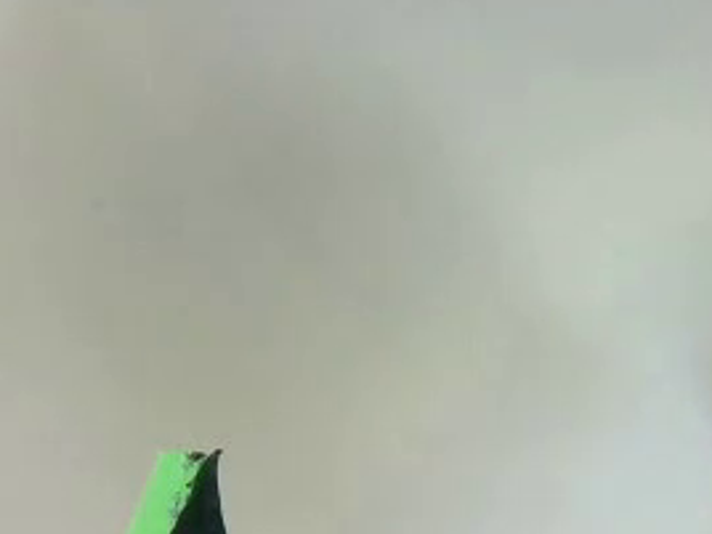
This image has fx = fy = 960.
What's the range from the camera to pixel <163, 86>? 32.7cm
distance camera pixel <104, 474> 33.2cm
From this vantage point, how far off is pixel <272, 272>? 32.5cm
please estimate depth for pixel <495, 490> 32.0cm
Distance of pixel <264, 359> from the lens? 32.6cm
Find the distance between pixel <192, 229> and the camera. 32.7cm
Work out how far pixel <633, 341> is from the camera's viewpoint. 31.5cm
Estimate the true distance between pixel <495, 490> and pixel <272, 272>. 10.6cm
